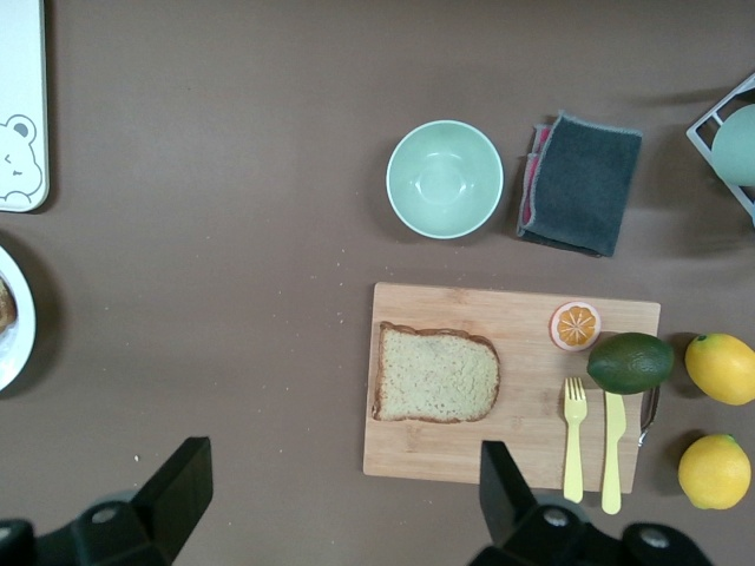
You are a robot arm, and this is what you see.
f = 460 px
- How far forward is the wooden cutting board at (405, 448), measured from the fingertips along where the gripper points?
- That'd be 36.7 centimetres.
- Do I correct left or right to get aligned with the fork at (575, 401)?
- Right, that's it.
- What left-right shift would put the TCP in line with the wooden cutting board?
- 4.4 centimetres right, more or less.
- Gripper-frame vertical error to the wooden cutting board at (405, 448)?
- Move the gripper 18.2 centimetres down.
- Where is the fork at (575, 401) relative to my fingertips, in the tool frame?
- You'd move 23.9 centimetres right, 11.6 centimetres down and 34.7 centimetres forward.
